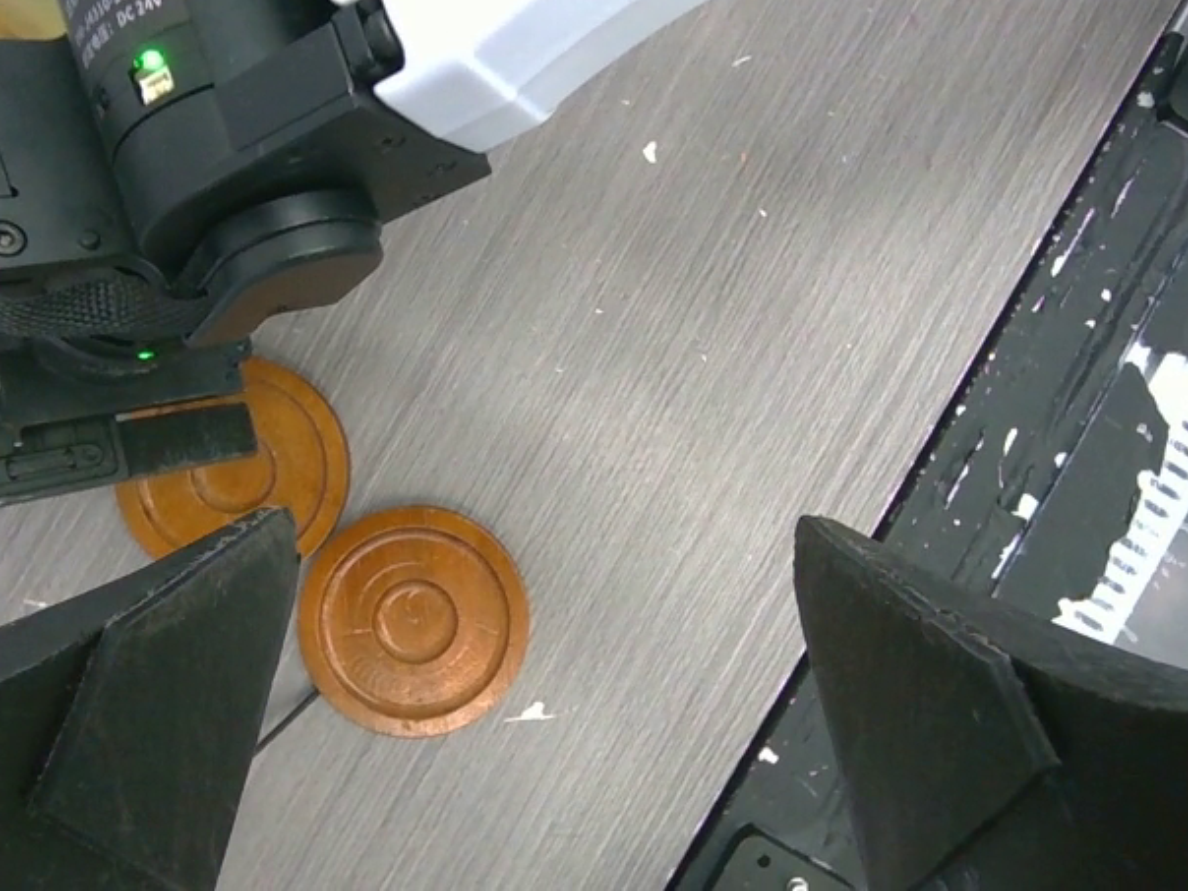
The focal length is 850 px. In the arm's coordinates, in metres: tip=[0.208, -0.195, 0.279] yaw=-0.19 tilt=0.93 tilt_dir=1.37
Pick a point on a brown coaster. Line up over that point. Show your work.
Brown coaster: at (414, 596)
Where the gripper would land: (536, 490)
Gap right in the image ≈ -0.059 m
Gap up in the image ≈ -0.050 m
Image right, in the arm's axes = (cos(yaw), sin(yaw)) = (cos(-0.19), sin(-0.19)) = (0.982, -0.189)
Image up, in the arm's axes = (-sin(yaw), cos(yaw)) = (0.189, 0.982)
Move = gap right * image right + gap up * image up = -0.059 * (0.982, -0.189) + (-0.050) * (0.189, 0.982) = (-0.067, -0.038) m
Goal = tip + move = (0.208, -0.195) + (-0.067, -0.038) = (0.141, -0.233) m
Length of the move = sqrt((-0.067)^2 + (-0.038)^2) = 0.077 m
Lined up before moving (within 0.02 m)? 0.077 >= 0.02, so no
